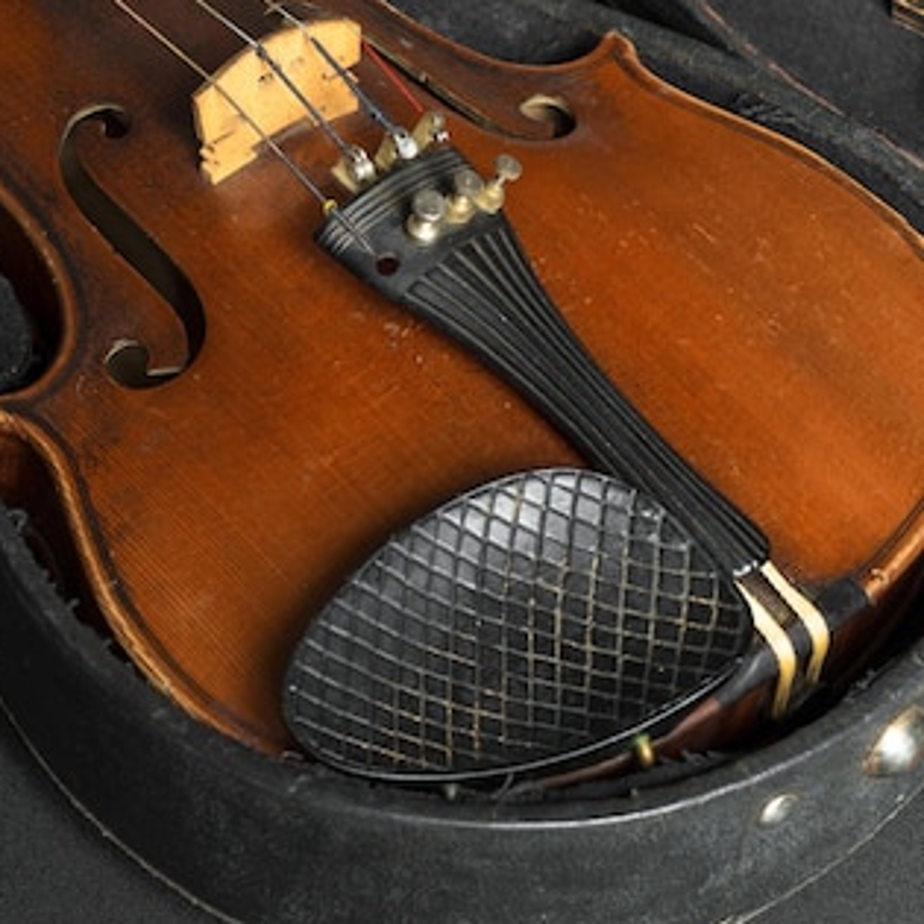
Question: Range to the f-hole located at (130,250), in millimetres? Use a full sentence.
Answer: Seen from the camera, the f-hole located at (130,250) lies at a depth of 729 mm.

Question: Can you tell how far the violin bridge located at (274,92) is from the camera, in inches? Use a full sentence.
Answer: Looking through the camera, the violin bridge located at (274,92) is about 28.8 in away.

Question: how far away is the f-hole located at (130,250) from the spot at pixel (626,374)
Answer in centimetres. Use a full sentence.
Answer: The distance separating the spot at pixel (626,374) and the f-hole located at (130,250) is roughly 11.2 cm.

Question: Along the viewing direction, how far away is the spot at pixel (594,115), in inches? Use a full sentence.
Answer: The estimated depth of the spot at pixel (594,115) from the camera is 29.5 in.

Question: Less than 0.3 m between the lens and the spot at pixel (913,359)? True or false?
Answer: False.

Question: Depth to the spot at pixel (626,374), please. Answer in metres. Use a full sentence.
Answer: The spot at pixel (626,374) is at a depth of 0.701 m.

